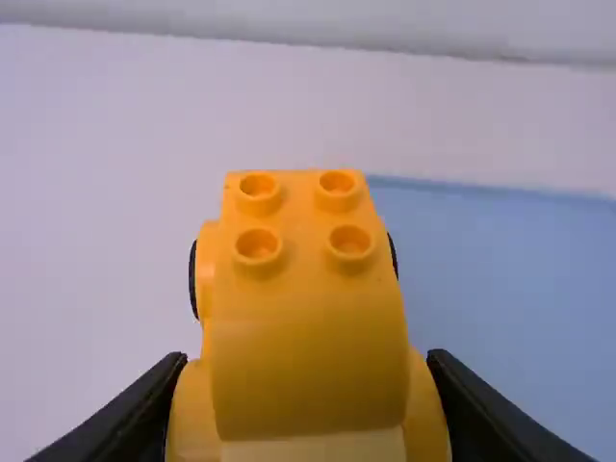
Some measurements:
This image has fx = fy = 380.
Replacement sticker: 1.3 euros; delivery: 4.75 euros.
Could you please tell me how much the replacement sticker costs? The replacement sticker costs 1.3 euros.
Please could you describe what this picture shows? A yellow-orange studded toy piece is seen close up between dark gripper fingers, with a pale surface and a flat blue area behind it.
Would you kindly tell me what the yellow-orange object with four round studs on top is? A toy building-block piece
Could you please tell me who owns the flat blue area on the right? I can't tell from the photo who owns it.
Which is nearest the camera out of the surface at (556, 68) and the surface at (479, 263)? The surface at (556, 68) and the surface at (479, 263) differ in depth, and the closer of them is the surface at (479, 263).
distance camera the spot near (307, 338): The scene depth at the spot near (307, 338) is 6.3 centimetres.
